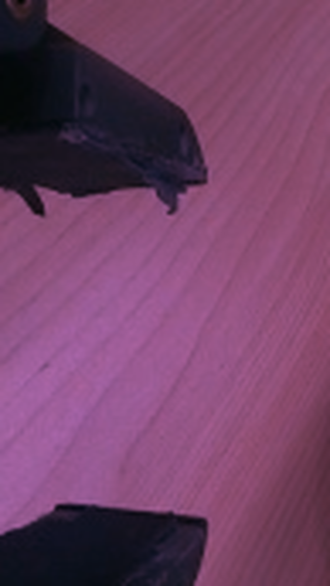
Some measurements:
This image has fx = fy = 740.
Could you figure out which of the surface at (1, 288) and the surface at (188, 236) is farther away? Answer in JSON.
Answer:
{"estimate": "surface at (188, 236)"}
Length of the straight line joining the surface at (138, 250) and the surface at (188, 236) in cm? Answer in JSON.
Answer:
{"estimate_cm": 2.0}
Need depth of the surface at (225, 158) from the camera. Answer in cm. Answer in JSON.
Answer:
{"estimate_cm": 24.5}
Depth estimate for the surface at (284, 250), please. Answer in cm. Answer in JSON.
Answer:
{"estimate_cm": 24.7}
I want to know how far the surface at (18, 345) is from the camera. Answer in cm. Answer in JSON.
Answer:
{"estimate_cm": 19.0}
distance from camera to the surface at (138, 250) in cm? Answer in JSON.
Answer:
{"estimate_cm": 21.6}
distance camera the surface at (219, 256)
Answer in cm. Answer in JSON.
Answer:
{"estimate_cm": 23.3}
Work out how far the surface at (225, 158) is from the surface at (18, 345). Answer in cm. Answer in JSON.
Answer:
{"estimate_cm": 9.8}
